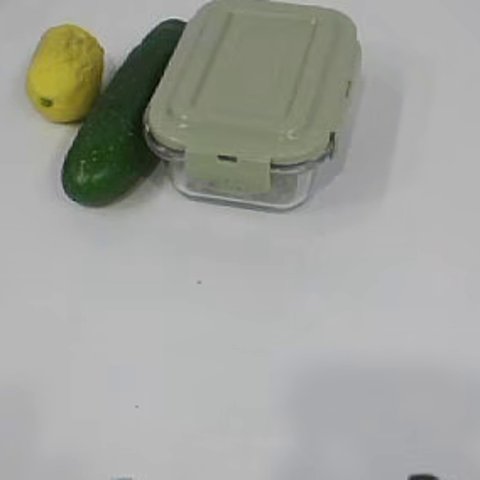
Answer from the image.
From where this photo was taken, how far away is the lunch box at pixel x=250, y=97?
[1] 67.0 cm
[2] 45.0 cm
[2]
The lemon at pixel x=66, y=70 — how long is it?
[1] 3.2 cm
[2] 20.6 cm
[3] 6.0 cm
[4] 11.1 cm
[3]
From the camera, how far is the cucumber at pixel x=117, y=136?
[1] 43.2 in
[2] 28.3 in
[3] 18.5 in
[3]
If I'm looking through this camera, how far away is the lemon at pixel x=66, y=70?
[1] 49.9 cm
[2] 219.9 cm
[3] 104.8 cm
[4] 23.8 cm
[1]
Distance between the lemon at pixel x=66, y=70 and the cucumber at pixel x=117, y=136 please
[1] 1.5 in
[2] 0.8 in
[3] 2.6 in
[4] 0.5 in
[3]
